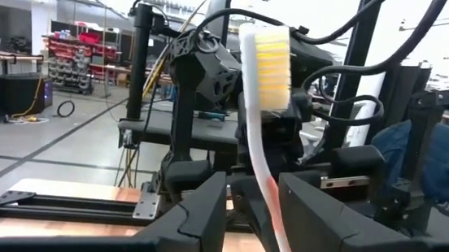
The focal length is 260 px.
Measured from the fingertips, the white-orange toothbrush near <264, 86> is 40 millimetres away.
